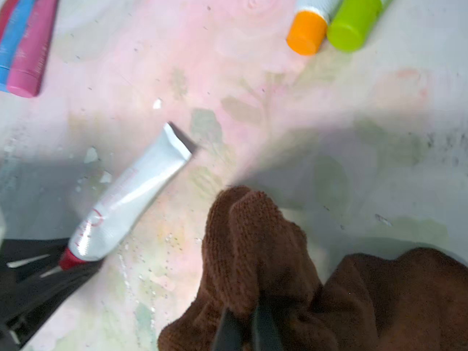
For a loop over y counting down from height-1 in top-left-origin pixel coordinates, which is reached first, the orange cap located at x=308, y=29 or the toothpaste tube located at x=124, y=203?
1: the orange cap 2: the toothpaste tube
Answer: 2
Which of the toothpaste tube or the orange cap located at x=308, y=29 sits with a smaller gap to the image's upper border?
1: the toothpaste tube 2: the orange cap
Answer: 2
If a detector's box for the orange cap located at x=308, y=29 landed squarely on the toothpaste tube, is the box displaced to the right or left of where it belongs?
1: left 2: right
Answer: 1
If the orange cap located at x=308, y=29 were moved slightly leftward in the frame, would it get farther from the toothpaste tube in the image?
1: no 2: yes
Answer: 1
